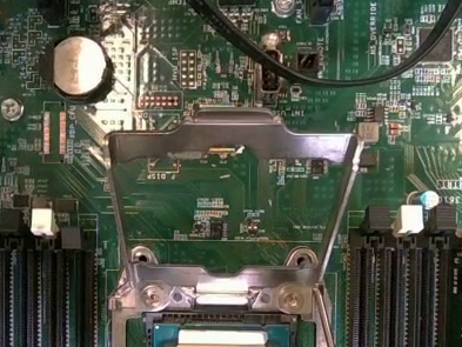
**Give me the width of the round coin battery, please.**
approx. 2.3 cm

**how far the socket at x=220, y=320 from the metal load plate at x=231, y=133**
approx. 7.3 cm

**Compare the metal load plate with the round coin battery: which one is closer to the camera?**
the metal load plate

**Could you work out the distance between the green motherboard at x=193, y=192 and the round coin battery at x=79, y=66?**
approx. 5.9 cm

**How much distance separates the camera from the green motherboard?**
approx. 16.3 cm

